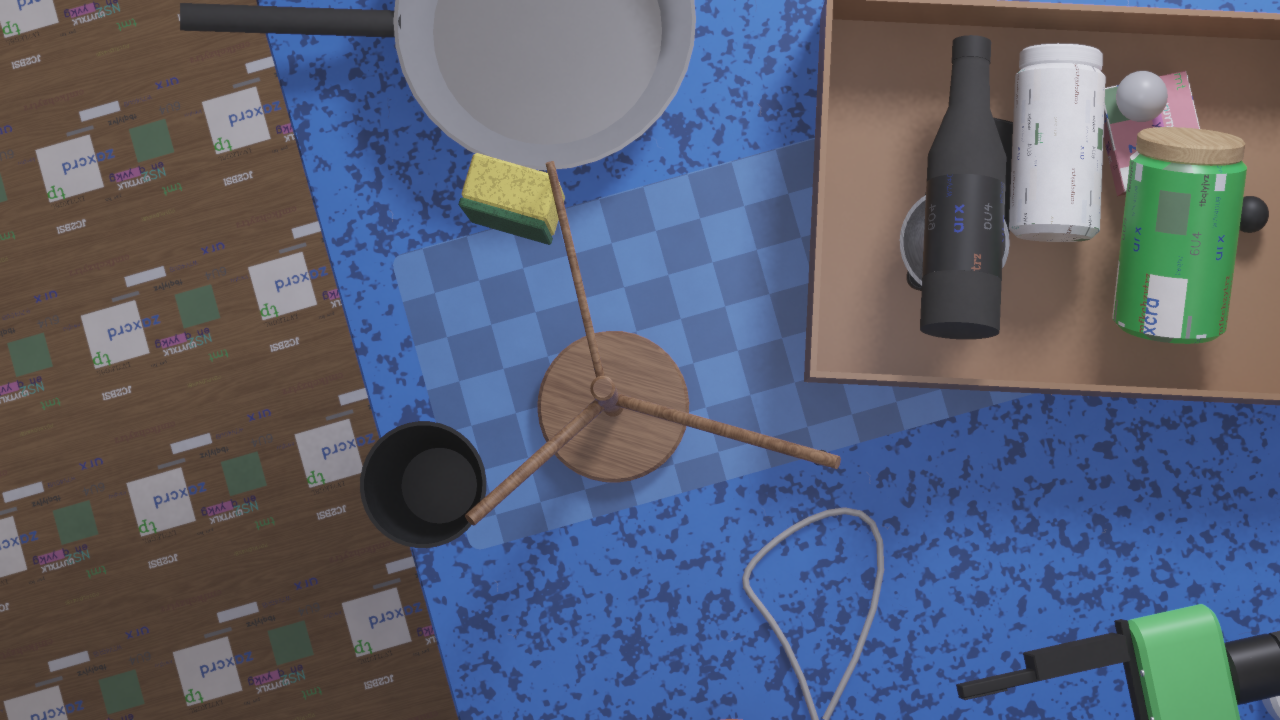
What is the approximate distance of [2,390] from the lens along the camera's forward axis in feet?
8.651

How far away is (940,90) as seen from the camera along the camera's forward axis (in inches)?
69.17

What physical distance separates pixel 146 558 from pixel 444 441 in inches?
44.44

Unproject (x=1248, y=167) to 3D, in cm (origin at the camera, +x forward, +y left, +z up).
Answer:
(175.0, -49.0, 15.5)

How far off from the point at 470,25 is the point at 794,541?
0.493 metres

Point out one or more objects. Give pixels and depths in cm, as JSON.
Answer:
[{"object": "jar", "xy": [1057, 143], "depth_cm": 168.0}]

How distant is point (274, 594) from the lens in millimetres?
2617

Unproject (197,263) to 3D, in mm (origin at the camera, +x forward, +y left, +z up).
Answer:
(2644, 538, 117)

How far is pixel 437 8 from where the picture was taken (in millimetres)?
1765

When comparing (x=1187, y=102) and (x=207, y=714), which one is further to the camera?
(x=207, y=714)

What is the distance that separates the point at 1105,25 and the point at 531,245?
492 millimetres

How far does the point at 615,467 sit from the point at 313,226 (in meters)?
1.020

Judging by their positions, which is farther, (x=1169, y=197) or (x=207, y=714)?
(x=207, y=714)

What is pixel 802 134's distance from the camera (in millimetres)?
1759

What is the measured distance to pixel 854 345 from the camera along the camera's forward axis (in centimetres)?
174.5

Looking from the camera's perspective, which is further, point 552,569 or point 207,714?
point 207,714

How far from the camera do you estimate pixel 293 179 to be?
2.649m

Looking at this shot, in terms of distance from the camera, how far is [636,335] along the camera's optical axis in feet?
5.704
